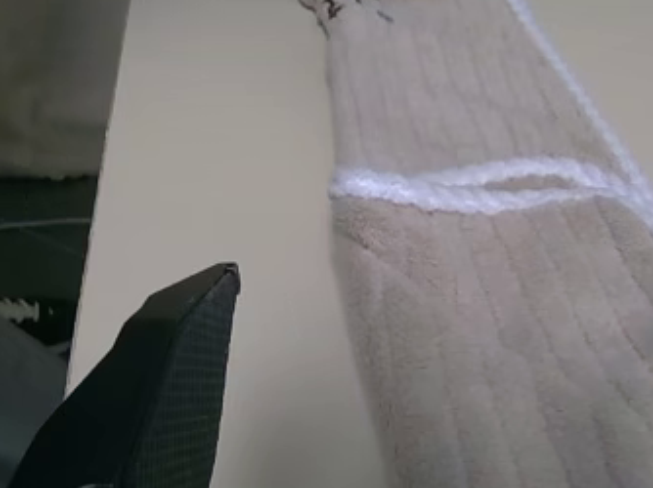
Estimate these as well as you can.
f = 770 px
For the spot at x=438, y=348 versus the spot at x=104, y=14, the deeper object is the spot at x=104, y=14.
The vector from the spot at x=354, y=266 to the spot at x=307, y=418 has a length of 6cm.
The spot at x=307, y=418 has a depth from the camera of 23cm.
From where the picture was taken, the spot at x=436, y=186 is about 28cm away.
From where the picture was taken, the spot at x=231, y=16 is about 40cm away.
